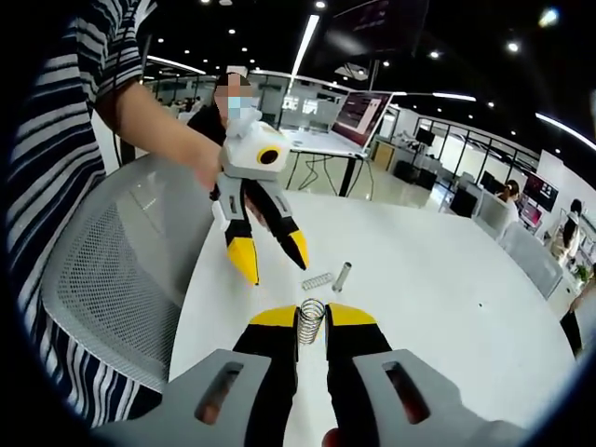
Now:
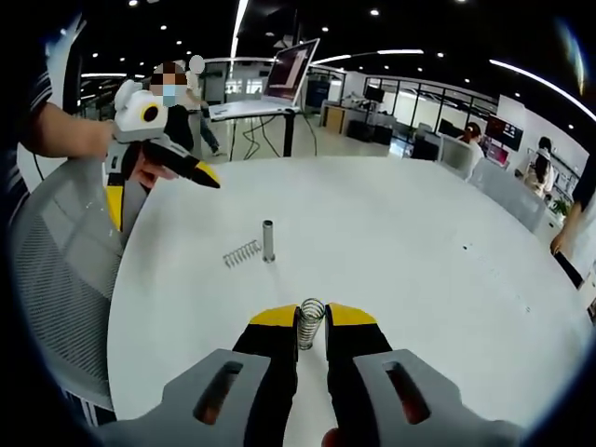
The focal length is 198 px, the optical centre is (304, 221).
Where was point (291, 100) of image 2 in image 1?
[360, 146]
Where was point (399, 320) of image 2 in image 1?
[423, 351]
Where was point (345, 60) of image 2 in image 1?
[401, 97]
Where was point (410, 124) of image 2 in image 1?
[454, 171]
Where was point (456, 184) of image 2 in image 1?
[488, 245]
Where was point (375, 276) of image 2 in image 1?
[412, 316]
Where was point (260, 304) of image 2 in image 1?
hidden
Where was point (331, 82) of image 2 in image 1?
[385, 116]
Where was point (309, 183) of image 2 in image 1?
[368, 229]
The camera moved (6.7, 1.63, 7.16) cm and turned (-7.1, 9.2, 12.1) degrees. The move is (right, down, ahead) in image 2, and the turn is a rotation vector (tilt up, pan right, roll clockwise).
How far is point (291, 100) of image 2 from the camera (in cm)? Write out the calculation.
In image 1: (360, 146)
Lens distortion: too large to triangulate
Depth by eye ≈ 50.6 cm
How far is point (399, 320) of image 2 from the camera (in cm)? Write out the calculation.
In image 1: (423, 351)
Lens distortion: too large to triangulate
Depth by eye ≈ 18.3 cm
